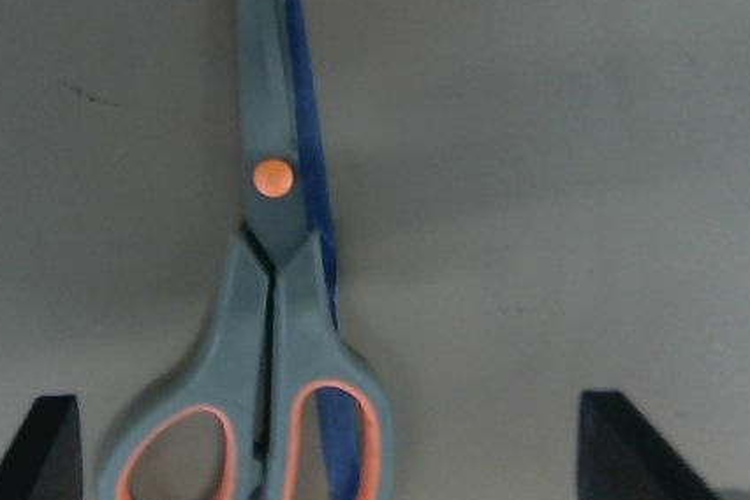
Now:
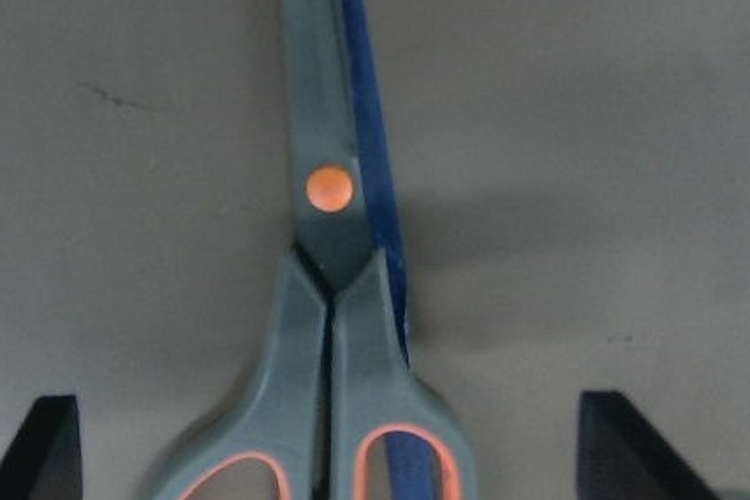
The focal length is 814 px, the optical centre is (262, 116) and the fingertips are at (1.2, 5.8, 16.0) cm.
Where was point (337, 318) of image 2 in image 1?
[278, 289]
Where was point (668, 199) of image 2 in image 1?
[552, 184]
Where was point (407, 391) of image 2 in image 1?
[336, 352]
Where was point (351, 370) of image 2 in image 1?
[289, 335]
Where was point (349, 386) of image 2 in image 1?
[287, 348]
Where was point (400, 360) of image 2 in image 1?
[330, 325]
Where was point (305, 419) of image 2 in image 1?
[249, 378]
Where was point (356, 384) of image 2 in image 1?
[293, 347]
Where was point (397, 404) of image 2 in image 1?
[327, 363]
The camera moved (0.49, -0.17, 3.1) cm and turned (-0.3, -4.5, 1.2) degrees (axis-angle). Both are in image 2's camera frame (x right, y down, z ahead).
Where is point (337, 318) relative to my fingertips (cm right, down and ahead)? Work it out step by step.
Match in image 1: (278, 289)
Lens distortion: small
Without the rotation = (278, 289) rotated by (0.3, 4.5, -1.2) degrees = (346, 284)
Disparity in y = 284 - 318 = -34 px
Pixels from centre = 284 - 116 = 168 px
Depth = (focal length × move down - pixels from centre × move ahead) / disparity = (814 × (-0.17) - 168 × 3.1) / (-34) = (-138.38 - 520.8) / (-34) = -659.18 / (-34) = 19.4 cm
Right of the camera = (x - centre x) × depth / focal length = (337 - 262) × 19.4 / 814 = 1.8 cm
Down from the camera = (y - centre y) × depth / focal length = (318 - 116) × 19.4 / 814 = 4.8 cm
From the fingertips = (right, down, depth) - fingertips = (1.8, 4.8, 19.4) - (1.2, 5.8, 16.0) = (0.6, -1.0, 3.4) cm
Between the fingers? no
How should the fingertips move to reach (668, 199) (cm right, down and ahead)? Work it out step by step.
Match in image 1: (552, 184)
Lens distortion: small
Without the rotation = (552, 184) rotated by (0.3, 4.5, -1.2) degrees = (628, 175)
Disparity in x = 628 - 668 = -40 px
Pixels from centre = 628 - 262 = 366 px
Depth = (focal length × move right - pixels from centre × move ahead) / disparity = (814 × 0.49 - 366 × 3.1) / (-40) = (398.86 - 1134.6) / (-40) = -735.74 / (-40) = 18.4 cm
Right of the camera = (x - centre x) × depth / focal length = (668 - 262) × 18.4 / 814 = 9.2 cm
Down from the camera = (y - centre y) × depth / focal length = (199 - 116) × 18.4 / 814 = 1.9 cm
From the fingertips = (right, down, depth) - fingertips = (9.2, 1.9, 18.4) - (1.2, 5.8, 16.0) = (8.0, -3.9, 2.4) cm
Between the fingers? no
